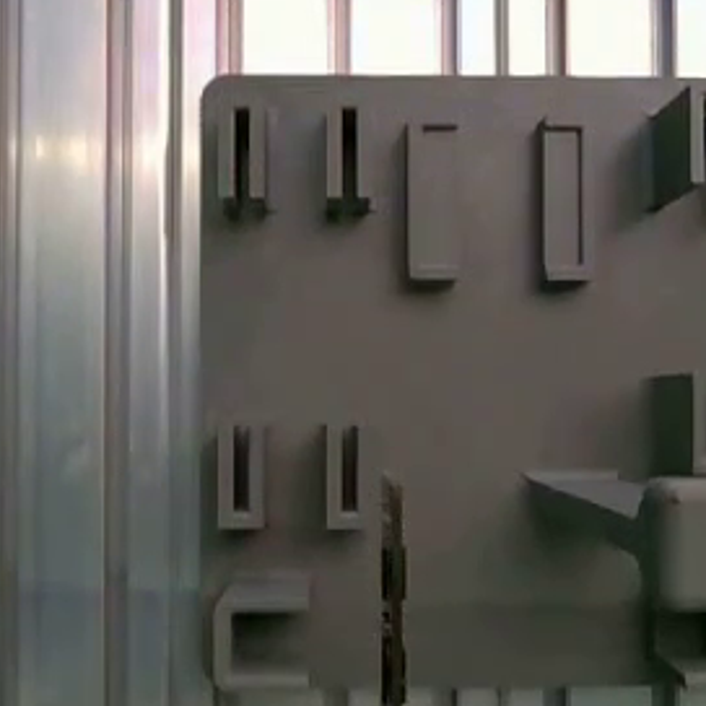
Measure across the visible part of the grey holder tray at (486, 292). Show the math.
Actual size ≈ 21.5 cm
Opposite edges: (503, 81), (503, 686)
Size in the image = 686 - 81 = 605 px
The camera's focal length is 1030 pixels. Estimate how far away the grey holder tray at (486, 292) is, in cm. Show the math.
Depth = focal length * actual size / size in the image = 1030 * 21.5 / 605 = 36.6 cm
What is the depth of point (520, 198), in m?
0.36
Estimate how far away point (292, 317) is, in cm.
36.4
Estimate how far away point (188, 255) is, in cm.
37.0
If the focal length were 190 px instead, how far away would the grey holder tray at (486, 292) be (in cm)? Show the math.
Depth = focal length * actual size / size in the image = 190 * 21.5 / 605 = 6.8 cm
